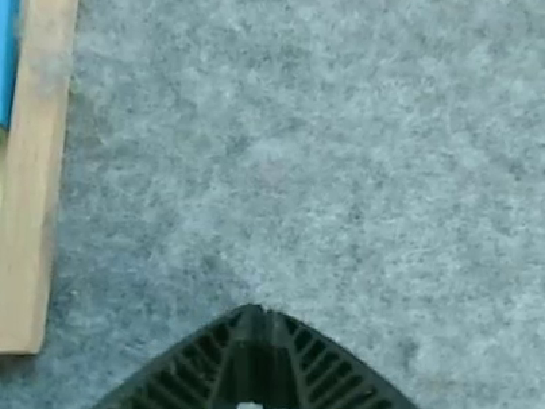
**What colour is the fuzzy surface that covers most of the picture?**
It is a bluish grey.

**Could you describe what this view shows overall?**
The view looks down on a mottled, felt-like surface that fills most of the frame. A strip of light wood with a bit of something blue beside it comes in at the left edge. A dark, ribbed gripper finger pokes in from the bottom.

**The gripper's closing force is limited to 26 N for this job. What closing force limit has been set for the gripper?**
26 N

**What's the distance from my viewpoint to point (534,159)? Tell me briefly.**
Roughly 156 mm from the viewpoint.

**Camera distance of the tray at (46,154)? Answer in a sentence.**
It's about 148 mm away.

**Give me the depth of point (526,108). Tell me briefly.**
Roughly 160 mm from the viewpoint.

